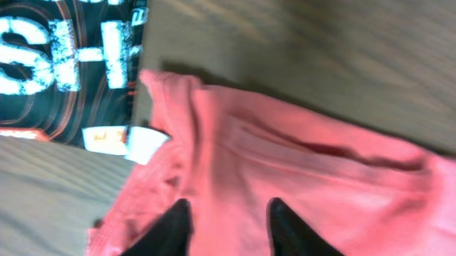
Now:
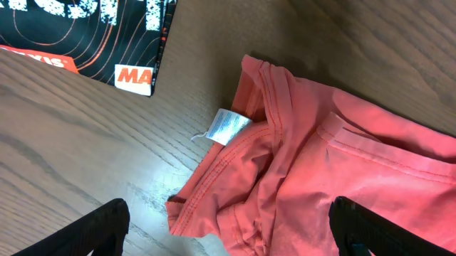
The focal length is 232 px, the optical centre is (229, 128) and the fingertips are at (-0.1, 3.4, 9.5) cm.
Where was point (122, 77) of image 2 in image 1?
[94, 140]
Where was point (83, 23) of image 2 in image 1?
[43, 96]
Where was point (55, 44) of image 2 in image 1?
[20, 119]
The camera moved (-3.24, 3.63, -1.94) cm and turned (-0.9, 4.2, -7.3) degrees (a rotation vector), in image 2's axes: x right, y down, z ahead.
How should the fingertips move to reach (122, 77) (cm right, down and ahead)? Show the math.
Match in image 1: (94, 140)
Lens distortion: small
Without the rotation = (94, 140) rotated by (0.9, -4.2, 7.3) degrees = (70, 118)
Parallax in x = 70 − 122 = -52 px
Pixels from centre = 70 − 229 = -159 px
Depth = (focal length × move right − pixels from centre × move ahead) / parallax = (232 × (-3.24) − (-159) × (-1.94)) / (-52) = (-751.68 − 308.46) / (-52) = -1060.14 / (-52) = 20.4 cm
Right of the camera = (x − centre x) × depth / focal length = (122 − 229) × 20.4 / 232 = -9.4 cm
Down from the camera = (y − centre y) × depth / focal length = (77 − 128) × 20.4 / 232 = -4.5 cm
Offset = (right, down, depth) − fingertips = (-9.4, -4.5, 20.4) − (-0.1, 3.4, 9.5) = (-9.3, -7.9, 10.9) cm
Is that point where the fingertips would close? no
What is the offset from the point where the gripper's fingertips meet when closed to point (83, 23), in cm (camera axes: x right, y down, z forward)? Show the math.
Match in image 1: (43, 96)
Lens distortion: small
Without the rotation = (43, 96) rotated by (0.9, -4.2, 7.3) degrees = (19, 64)
Parallax in x = 19 − 83 = -64 px
Pixels from centre = 19 − 229 = -210 px
Depth = (focal length × move right − pixels from centre × move ahead) / parallax = (232 × (-3.24) − (-210) × (-1.94)) / (-64) = (-751.68 − 407.4) / (-64) = -1159.08 / (-64) = 18.1 cm
Right of the camera ≈ -11.6 cm
Down from the camera ≈ -8.3 cm
Offset = (right, down, depth) − fingertips = (-11.6, -8.3, 18.1) − (-0.1, 3.4, 9.5) = (-11.5, -11.7, 8.6) cm
Is that point where the fingertips would close? no
